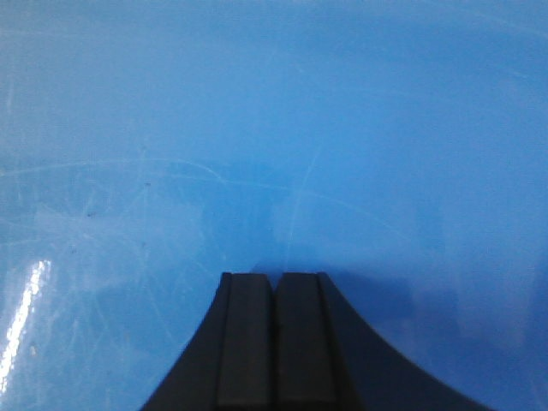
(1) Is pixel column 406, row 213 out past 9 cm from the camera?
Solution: Yes
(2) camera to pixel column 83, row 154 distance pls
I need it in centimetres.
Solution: 12.9 cm
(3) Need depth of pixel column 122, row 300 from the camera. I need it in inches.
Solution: 5.0 in
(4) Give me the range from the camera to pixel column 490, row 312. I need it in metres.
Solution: 0.126 m
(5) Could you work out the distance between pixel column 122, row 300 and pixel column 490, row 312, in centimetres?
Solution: 10.9 cm
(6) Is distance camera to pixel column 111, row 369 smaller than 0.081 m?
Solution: No
